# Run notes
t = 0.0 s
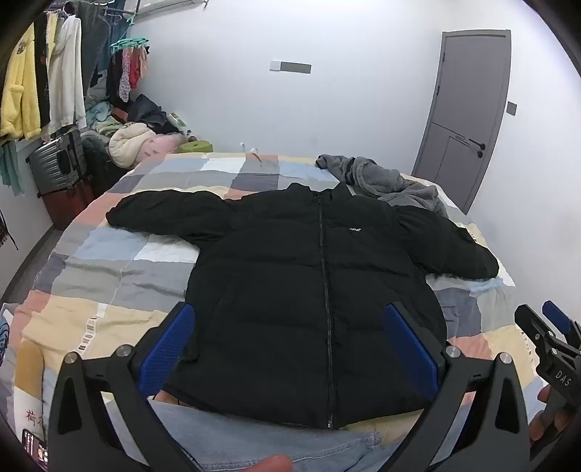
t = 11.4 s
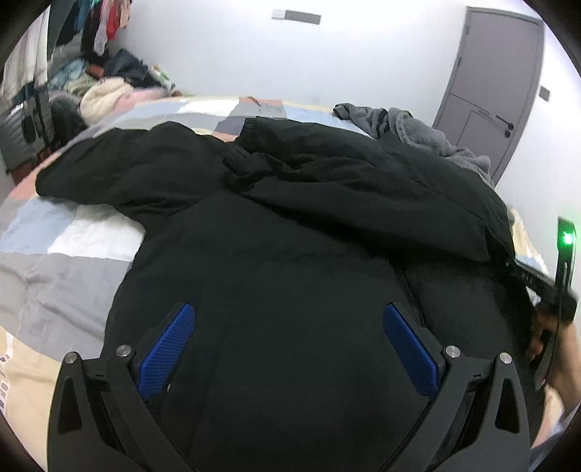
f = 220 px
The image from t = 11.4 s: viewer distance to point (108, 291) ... 0.2m
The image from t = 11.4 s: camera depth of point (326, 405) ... 0.1m
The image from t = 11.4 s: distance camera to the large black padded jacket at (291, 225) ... 0.2m
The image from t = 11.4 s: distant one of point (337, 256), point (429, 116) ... point (429, 116)
